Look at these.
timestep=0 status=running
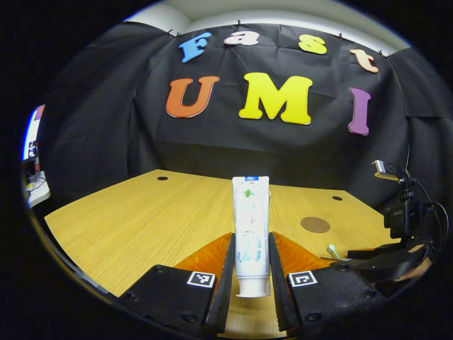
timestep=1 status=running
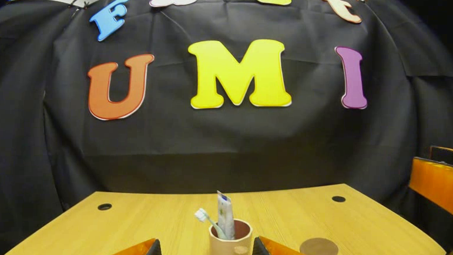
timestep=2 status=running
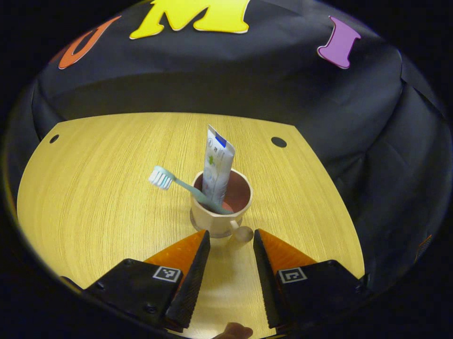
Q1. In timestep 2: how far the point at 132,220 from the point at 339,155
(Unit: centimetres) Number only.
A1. 69.5

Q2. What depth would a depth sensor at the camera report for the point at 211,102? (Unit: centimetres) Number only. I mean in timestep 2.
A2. 46.1

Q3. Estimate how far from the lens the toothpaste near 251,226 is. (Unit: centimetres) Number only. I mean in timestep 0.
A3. 12.6

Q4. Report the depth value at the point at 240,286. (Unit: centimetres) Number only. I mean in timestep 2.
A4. 19.1

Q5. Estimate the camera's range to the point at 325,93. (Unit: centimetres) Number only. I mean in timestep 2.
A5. 34.7

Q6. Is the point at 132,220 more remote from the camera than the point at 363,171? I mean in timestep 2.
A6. no

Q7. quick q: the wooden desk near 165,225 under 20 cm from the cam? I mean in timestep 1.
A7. no

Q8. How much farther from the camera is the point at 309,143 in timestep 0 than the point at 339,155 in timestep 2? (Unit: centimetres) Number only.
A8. 13.4

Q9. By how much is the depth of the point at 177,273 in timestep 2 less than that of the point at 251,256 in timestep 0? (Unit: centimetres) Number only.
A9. 4.6

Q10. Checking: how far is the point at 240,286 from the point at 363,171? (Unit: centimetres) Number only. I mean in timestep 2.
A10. 66.4

